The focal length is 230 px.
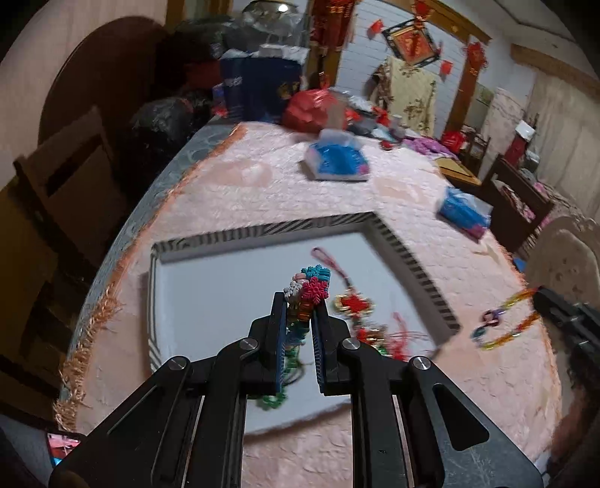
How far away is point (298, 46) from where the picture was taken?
0.754m

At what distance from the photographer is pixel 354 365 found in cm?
6.9

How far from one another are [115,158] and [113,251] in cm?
55.7

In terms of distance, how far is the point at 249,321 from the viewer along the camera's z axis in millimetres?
237

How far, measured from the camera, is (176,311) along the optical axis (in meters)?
0.228

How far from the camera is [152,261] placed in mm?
230

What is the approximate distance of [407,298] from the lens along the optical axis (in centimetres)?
28.3

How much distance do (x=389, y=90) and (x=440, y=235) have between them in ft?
8.536

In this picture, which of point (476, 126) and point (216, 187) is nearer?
point (216, 187)

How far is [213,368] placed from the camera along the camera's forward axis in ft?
0.206

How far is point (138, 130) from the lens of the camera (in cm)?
52.8

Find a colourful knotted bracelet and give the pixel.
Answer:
[310, 285]

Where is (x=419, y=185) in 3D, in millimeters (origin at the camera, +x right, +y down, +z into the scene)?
(338, -166, 555)

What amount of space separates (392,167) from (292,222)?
45.9cm

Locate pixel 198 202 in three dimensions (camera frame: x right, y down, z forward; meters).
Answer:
(-0.170, -0.076, 0.370)

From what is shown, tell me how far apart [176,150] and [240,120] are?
0.806ft

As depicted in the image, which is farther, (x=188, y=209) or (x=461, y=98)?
(x=461, y=98)

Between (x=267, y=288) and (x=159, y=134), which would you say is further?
(x=159, y=134)

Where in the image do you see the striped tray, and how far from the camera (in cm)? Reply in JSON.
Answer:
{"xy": [413, 262], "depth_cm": 29.3}
